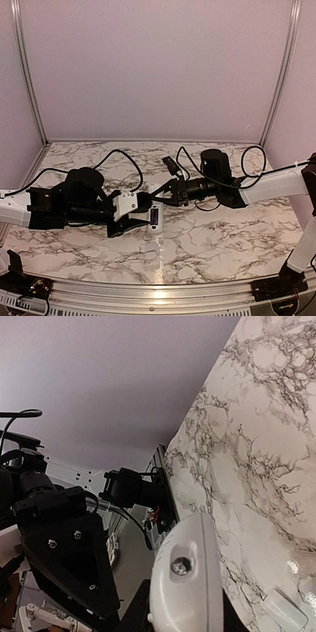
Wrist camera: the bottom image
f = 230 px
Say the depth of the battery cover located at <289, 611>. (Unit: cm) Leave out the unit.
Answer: 17.7
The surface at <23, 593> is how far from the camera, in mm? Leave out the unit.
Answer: 2636
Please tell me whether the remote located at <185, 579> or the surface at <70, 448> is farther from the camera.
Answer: surface at <70, 448>
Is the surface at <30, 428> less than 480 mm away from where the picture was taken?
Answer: no
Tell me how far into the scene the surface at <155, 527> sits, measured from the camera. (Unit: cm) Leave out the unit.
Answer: 55.8
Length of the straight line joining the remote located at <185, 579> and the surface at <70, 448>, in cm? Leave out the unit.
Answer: 72.6
